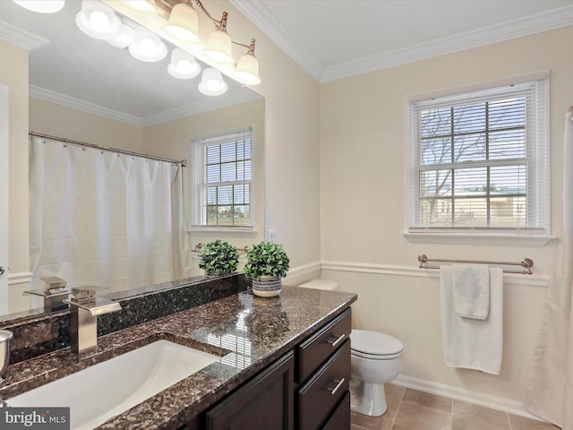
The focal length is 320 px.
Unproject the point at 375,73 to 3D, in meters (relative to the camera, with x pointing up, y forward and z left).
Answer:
(1.14, 2.54, -0.72)

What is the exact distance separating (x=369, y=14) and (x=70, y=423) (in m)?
2.40

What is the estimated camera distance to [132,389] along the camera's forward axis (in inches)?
35.8

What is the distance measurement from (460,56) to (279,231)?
1.80 m

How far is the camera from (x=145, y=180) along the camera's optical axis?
4.25 ft

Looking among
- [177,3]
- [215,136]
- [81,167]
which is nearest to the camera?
[81,167]

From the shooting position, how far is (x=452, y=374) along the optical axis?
2.28 meters

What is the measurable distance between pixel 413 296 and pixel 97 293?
6.94 feet

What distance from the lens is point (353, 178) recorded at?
8.65 ft

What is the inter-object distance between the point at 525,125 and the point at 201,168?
83.4 inches

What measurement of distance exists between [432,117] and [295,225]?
1321mm

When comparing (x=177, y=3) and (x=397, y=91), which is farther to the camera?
(x=397, y=91)

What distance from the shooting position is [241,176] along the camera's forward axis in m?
1.83

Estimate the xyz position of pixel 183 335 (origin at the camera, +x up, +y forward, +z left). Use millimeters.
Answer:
(-399, 1047, 339)

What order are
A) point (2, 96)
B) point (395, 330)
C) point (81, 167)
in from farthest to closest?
1. point (395, 330)
2. point (81, 167)
3. point (2, 96)

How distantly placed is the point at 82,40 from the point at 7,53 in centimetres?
28

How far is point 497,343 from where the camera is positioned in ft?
6.79

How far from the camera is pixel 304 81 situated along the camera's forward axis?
2543 mm

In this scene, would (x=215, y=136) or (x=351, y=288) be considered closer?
(x=215, y=136)

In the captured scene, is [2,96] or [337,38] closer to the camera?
[2,96]

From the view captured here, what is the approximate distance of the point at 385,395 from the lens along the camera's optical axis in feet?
7.55

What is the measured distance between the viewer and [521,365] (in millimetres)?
2096

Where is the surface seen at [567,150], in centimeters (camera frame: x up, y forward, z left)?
(39, 191, -169)
